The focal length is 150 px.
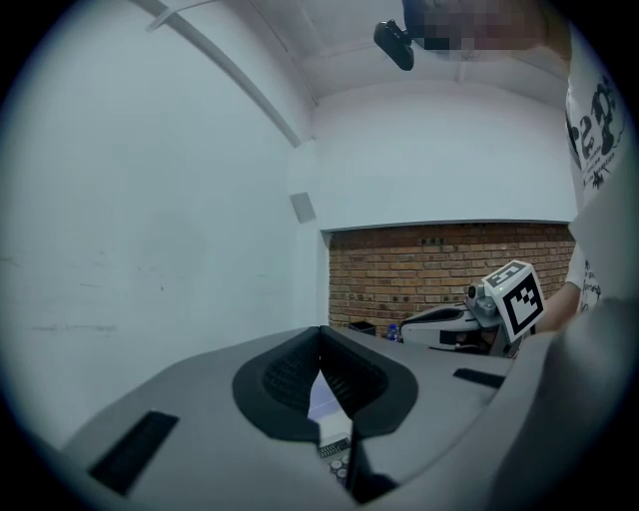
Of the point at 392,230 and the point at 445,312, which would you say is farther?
the point at 392,230

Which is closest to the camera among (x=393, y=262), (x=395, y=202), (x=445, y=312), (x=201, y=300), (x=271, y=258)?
(x=445, y=312)

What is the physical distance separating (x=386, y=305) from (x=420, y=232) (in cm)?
67.1

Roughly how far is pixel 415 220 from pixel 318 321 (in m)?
1.095

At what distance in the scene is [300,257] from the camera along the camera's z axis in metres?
1.211

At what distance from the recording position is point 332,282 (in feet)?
4.413

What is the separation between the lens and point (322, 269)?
1284 mm

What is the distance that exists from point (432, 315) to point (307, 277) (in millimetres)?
1024

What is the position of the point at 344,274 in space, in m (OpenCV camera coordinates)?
(0.220, 0.176, 1.311)

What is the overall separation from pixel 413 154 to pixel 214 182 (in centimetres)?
147.1

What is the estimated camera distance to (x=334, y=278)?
1343mm

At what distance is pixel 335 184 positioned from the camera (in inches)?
48.98

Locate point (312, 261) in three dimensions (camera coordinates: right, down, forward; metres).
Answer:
(-0.063, 0.054, 1.177)

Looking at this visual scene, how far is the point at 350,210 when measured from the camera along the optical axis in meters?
1.174

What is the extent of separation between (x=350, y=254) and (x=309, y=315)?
63.2 cm

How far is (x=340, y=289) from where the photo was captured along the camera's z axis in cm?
130.9

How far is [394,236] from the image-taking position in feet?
3.876

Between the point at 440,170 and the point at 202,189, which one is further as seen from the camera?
the point at 440,170

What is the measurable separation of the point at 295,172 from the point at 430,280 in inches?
55.47

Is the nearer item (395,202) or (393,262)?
(395,202)

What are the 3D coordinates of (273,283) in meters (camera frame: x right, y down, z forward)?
(-0.299, 0.185, 0.929)

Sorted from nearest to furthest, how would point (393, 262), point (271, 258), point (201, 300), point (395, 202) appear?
point (201, 300) < point (271, 258) < point (395, 202) < point (393, 262)

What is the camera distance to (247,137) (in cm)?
71.6
